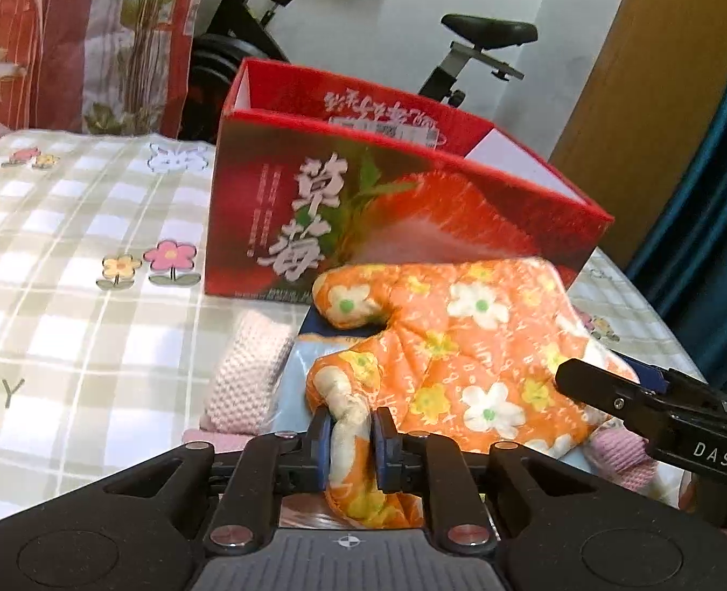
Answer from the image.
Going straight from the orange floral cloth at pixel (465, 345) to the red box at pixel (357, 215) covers 105 mm.
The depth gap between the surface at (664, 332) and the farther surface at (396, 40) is 632 mm.
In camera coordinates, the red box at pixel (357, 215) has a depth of 246 mm.
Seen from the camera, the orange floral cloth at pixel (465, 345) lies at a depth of 195 mm.
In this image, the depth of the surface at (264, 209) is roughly 230 mm.
